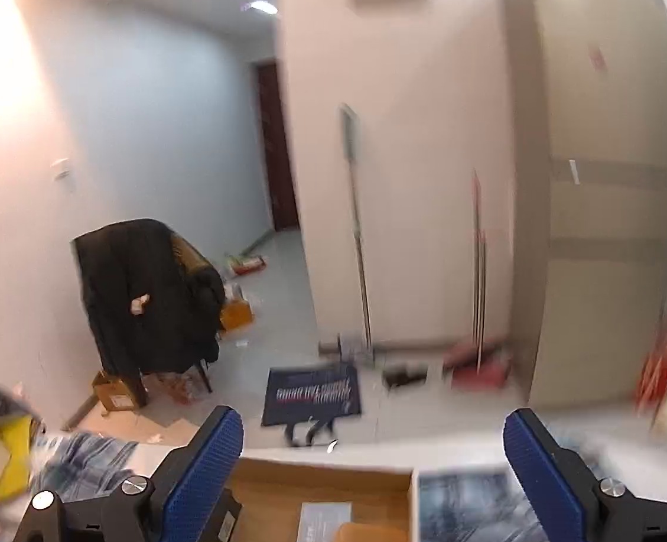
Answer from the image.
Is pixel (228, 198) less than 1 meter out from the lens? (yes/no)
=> no
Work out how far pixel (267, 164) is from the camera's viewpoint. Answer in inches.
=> The depth is 165.8 inches.
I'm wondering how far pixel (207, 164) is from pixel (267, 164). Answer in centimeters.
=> They're about 122.0 centimeters apart.
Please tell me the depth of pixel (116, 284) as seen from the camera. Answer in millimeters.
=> Roughly 1273 millimeters from the viewpoint.
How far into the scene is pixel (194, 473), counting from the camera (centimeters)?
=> It's roughly 7.8 centimeters from the lens.
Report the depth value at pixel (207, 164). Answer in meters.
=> 3.086 meters.
